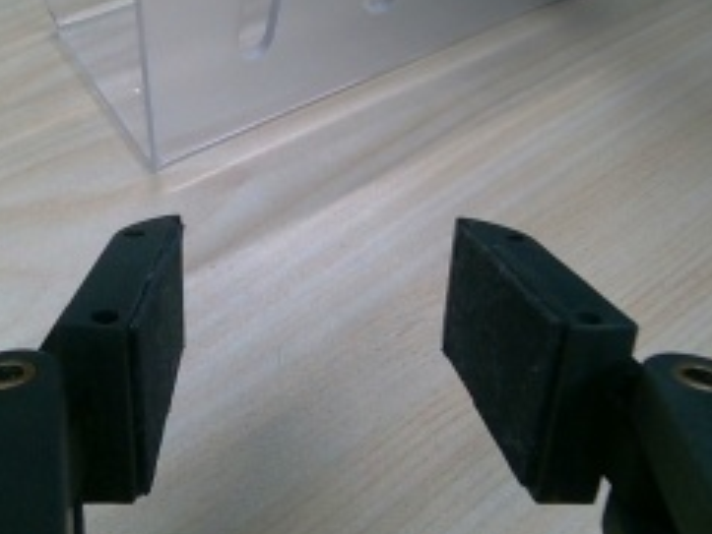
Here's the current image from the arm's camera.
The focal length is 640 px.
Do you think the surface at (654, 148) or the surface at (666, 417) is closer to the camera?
The surface at (666, 417) is closest.
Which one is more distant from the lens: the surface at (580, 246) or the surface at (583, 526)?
The surface at (580, 246) is deeper.
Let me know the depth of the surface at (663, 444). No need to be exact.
Looks like 0.07 meters.
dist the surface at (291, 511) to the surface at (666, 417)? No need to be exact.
About 0.08 meters apart.
